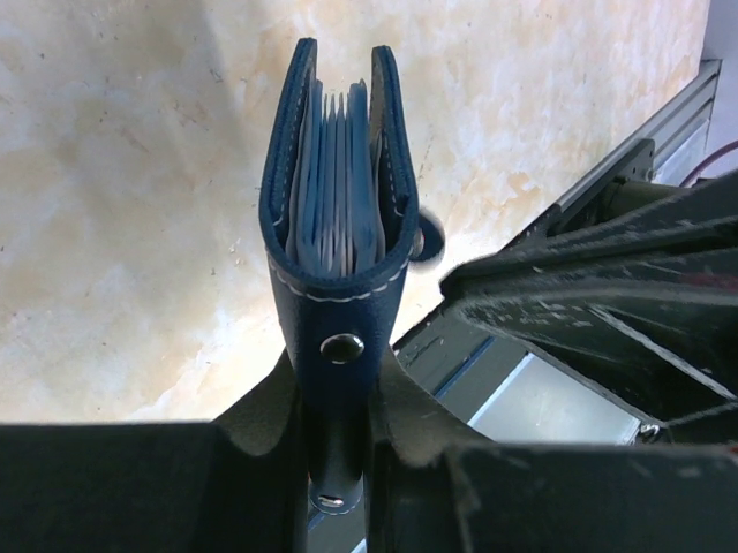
Say the depth of point (287,324). In centimeters, please. -> 7.6
Say the depth of point (352,340). In centimeters, please. -> 7.5
Say the depth of point (240,154). In centimeters, please. -> 19.5
Say the depth of point (42,316). In centimeters, please. -> 15.9
Say the depth of point (490,248). In centimeters, please. -> 36.0
Say the depth of point (330,241). In centimeters, please. -> 7.6
What's the camera's distance to point (203,59)? In centimeters, please. -> 17.4
How far would I have to move to get from point (330,241) to point (203,59) in a straight line? In centimeters, please. -> 13.3
